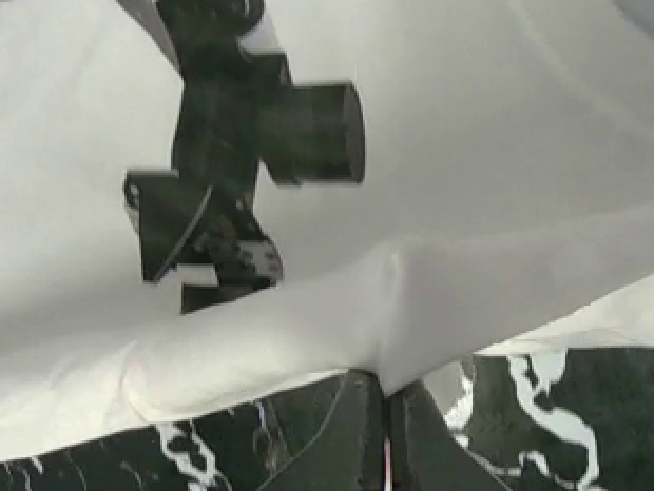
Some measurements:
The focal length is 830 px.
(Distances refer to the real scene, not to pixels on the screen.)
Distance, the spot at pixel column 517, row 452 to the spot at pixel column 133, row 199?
18.3 centimeters
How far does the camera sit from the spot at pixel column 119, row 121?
32.9 centimeters
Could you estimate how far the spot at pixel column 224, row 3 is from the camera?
29.6 centimeters
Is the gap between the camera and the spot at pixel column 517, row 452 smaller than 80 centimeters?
Yes
